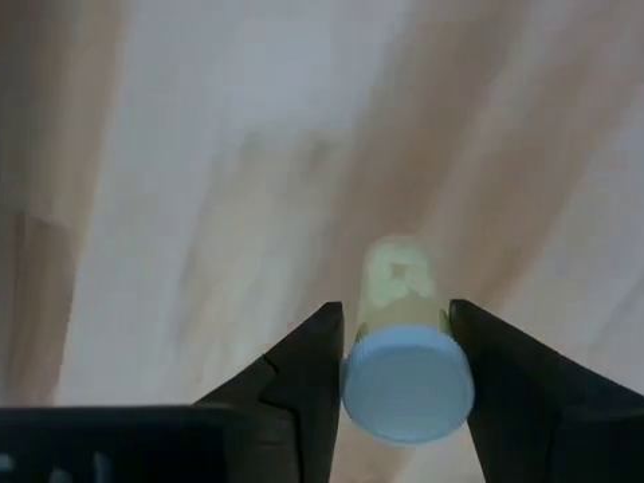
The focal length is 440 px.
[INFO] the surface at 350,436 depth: 0.208 m
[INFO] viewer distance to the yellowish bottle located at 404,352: 0.075 m
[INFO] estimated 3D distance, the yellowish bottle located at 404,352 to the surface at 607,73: 0.129 m
